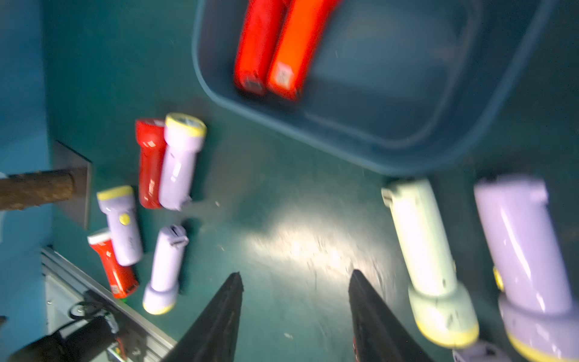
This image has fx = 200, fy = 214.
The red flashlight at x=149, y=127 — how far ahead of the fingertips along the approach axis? 20.2 cm
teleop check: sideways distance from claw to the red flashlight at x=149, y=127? 18.9 cm left
